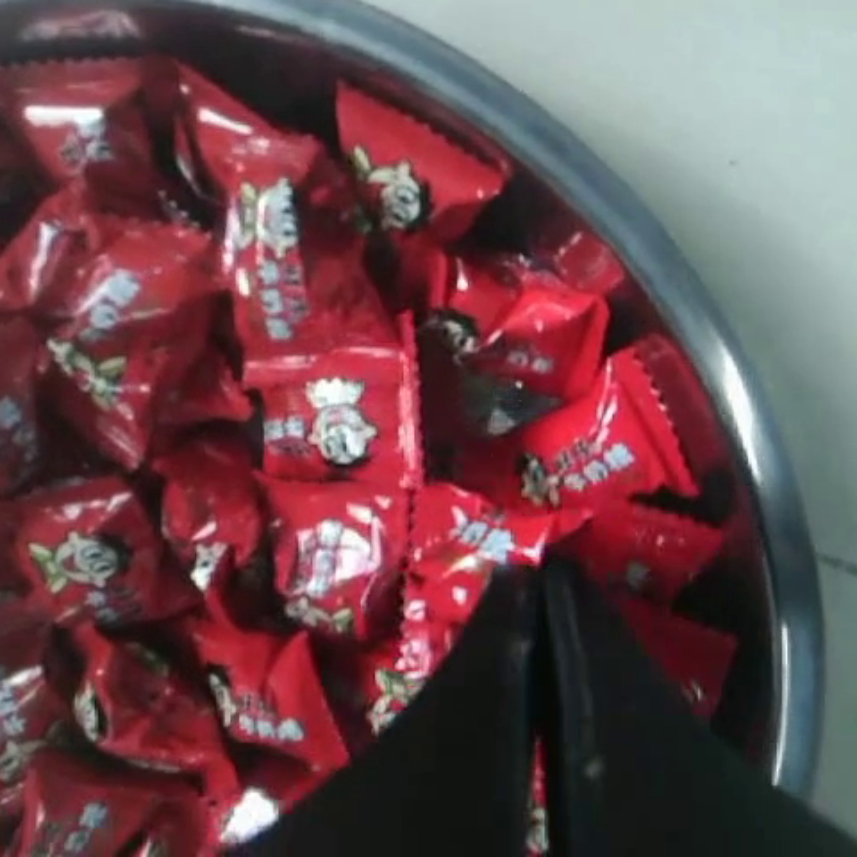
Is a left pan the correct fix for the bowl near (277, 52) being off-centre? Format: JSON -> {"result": "yes"}
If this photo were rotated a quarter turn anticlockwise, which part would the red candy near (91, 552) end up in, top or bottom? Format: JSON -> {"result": "bottom"}
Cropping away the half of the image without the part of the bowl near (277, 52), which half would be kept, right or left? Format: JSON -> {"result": "left"}
